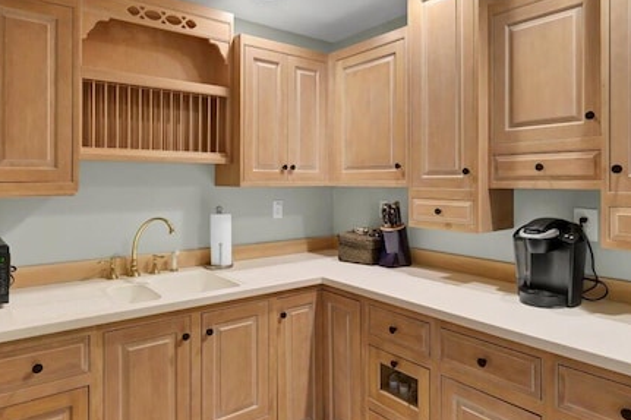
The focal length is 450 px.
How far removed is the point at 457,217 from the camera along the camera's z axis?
2.11 meters

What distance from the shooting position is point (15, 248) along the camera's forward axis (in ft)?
6.60

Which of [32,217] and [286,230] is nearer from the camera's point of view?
[32,217]

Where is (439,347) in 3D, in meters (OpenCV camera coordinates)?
(0.49, 0.54, 1.84)

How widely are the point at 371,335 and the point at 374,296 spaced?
21 centimetres

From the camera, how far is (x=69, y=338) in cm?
164

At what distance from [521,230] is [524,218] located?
36cm

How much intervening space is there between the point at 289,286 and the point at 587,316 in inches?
48.1

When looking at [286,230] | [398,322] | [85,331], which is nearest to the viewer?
[85,331]

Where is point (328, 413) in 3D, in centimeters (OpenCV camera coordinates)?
(6, 103, 240)

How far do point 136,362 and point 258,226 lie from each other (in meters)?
1.23

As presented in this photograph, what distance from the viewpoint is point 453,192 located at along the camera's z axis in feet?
6.98

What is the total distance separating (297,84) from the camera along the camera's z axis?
2.64 metres

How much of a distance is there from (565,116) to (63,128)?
80.5 inches

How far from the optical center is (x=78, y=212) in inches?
86.0

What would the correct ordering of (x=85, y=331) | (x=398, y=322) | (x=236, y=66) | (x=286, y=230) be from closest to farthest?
(x=85, y=331)
(x=398, y=322)
(x=236, y=66)
(x=286, y=230)

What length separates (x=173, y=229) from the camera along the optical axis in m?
2.47

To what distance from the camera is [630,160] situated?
5.14ft

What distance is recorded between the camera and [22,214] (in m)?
2.02

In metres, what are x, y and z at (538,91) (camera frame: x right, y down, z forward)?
(0.91, -0.49, 1.86)

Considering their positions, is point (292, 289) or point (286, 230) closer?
point (292, 289)

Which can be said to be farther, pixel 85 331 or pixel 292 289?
pixel 292 289

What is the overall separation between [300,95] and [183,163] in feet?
2.62
